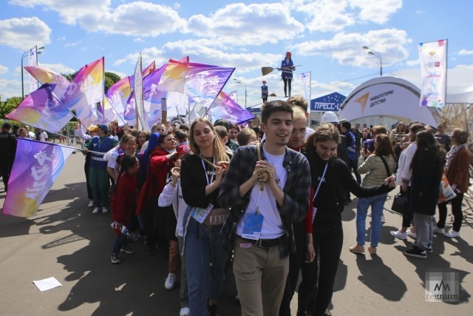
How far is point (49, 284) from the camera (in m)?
4.168
